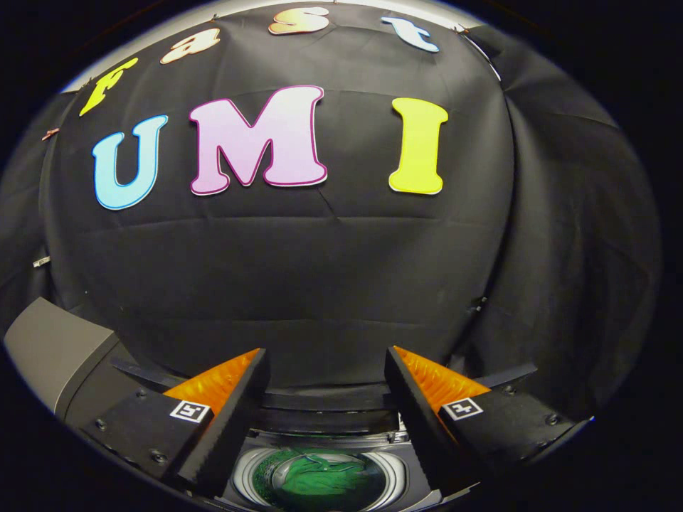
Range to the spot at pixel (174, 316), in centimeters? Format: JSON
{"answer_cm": 60.0}

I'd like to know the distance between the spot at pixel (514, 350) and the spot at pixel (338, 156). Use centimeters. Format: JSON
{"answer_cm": 88.3}

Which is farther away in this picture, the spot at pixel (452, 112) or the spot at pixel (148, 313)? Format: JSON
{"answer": "spot at pixel (148, 313)"}

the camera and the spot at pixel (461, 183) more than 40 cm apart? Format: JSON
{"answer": true}

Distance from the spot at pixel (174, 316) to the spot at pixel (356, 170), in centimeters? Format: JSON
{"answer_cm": 75.0}

